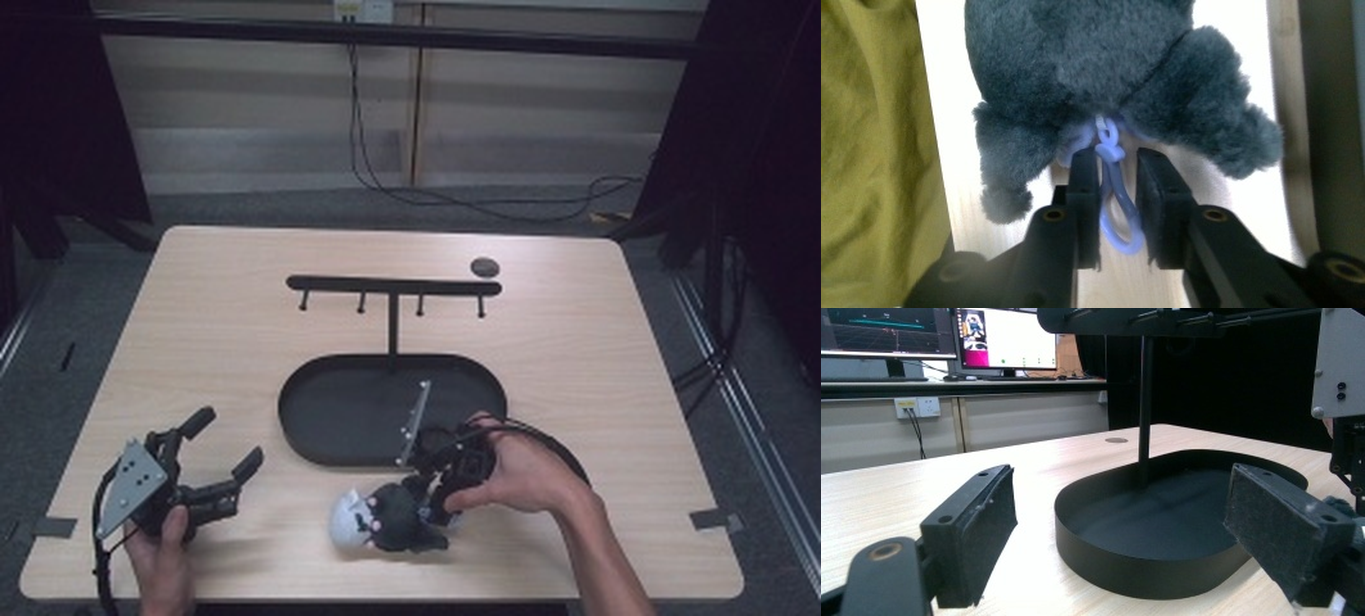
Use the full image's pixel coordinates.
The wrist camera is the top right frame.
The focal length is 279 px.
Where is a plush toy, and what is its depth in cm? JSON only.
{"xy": [1091, 71], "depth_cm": 7.3}
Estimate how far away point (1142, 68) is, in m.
0.076
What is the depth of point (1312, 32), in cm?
8.6
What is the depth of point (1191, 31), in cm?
7.6
